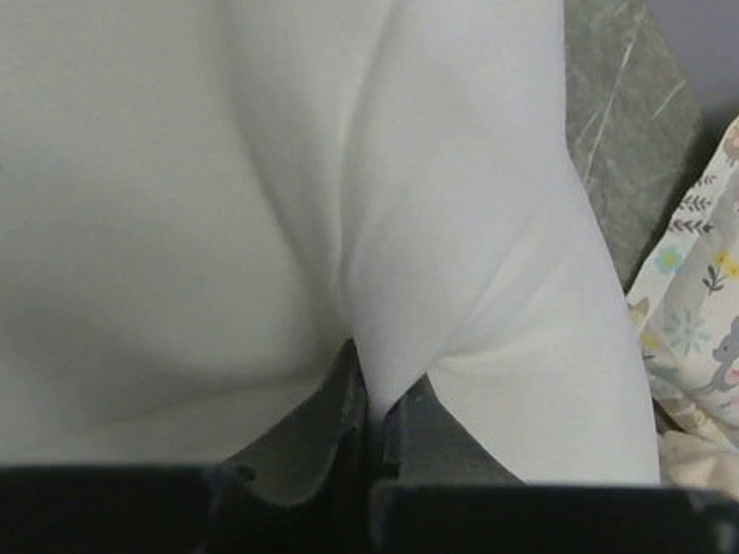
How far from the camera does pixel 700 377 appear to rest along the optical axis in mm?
540

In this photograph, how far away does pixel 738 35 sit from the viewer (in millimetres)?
503

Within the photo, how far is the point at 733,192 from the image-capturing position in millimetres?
553

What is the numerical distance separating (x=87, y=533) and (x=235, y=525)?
0.034 ft

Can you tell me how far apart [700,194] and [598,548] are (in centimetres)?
61.1

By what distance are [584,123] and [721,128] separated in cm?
21.1

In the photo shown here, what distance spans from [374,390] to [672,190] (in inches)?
22.06

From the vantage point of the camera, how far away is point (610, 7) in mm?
488

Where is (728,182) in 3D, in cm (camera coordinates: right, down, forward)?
(32.6, -8.6, 55.9)

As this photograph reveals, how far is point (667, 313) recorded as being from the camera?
21.32 inches

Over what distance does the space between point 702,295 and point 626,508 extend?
1.869ft

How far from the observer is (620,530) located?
0.101 ft

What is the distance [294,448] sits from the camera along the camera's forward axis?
8.6 centimetres

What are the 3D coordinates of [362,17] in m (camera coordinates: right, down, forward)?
(-0.001, -0.066, 0.163)

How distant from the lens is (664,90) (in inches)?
21.72

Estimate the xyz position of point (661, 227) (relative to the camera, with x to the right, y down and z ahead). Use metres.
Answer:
(0.273, -0.047, 0.582)

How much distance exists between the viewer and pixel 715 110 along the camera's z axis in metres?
0.59
